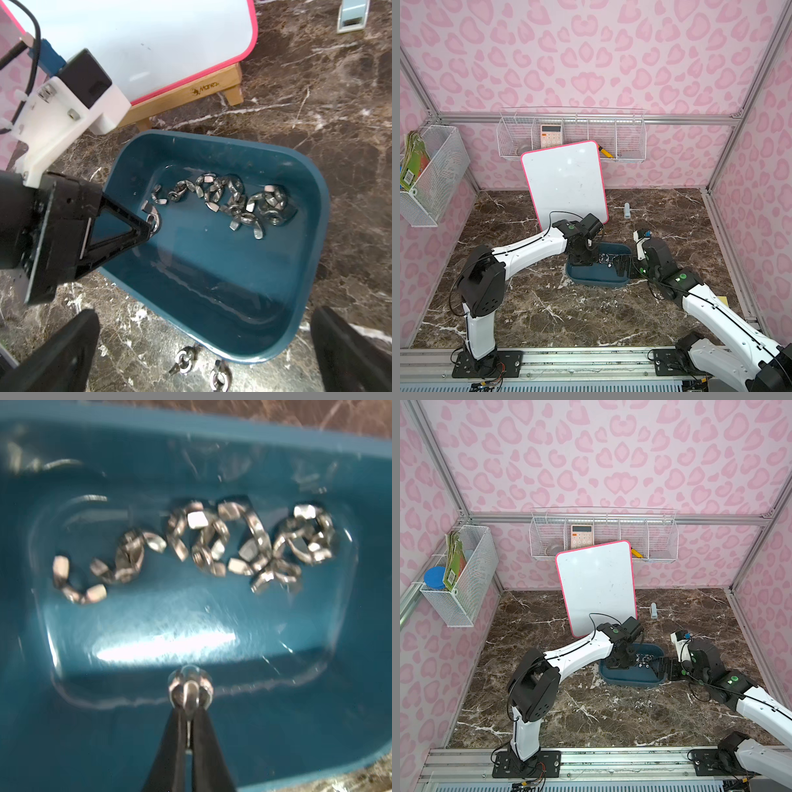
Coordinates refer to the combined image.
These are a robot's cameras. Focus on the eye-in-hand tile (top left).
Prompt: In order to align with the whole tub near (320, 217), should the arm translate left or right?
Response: right

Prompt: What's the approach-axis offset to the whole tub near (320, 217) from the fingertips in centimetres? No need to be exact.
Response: 8

